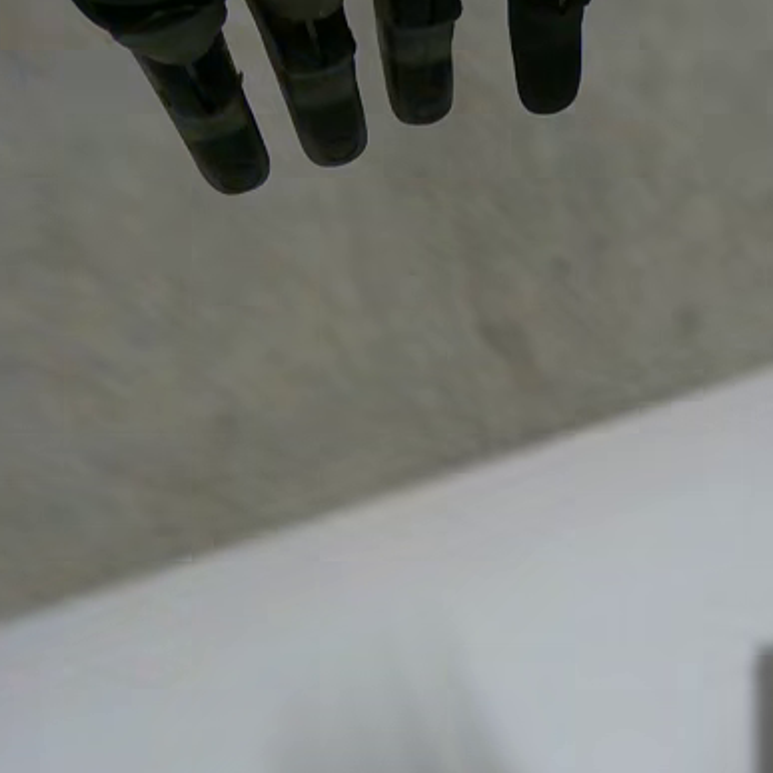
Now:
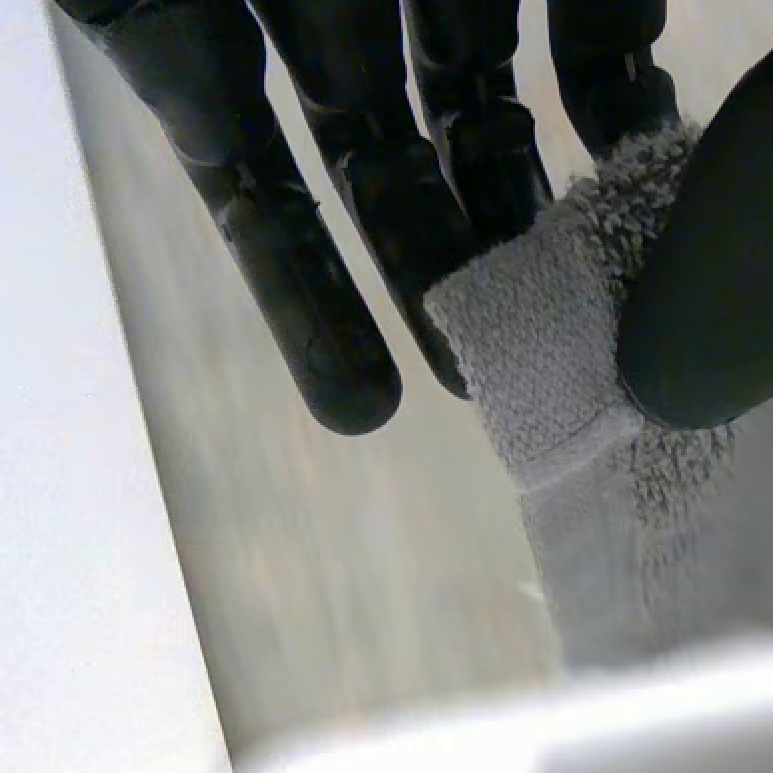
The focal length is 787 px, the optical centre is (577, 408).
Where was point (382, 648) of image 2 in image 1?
out of view
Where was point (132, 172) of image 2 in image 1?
out of view
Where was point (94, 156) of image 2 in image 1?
out of view
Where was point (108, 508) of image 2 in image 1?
out of view
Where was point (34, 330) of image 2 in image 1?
out of view
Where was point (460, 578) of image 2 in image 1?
out of view
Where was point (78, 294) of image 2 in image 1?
out of view
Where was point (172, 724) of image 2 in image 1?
out of view
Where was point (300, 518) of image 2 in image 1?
out of view
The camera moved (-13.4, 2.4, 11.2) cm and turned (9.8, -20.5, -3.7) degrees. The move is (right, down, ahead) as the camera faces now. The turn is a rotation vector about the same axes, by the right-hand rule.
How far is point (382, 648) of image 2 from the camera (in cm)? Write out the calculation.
Same point in image 1: out of view, so can't triangulate
Depth by eye: about 55.7 cm
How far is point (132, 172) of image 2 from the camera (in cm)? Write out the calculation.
Same point in image 1: out of view, so can't triangulate
Depth by eye: about 52.9 cm
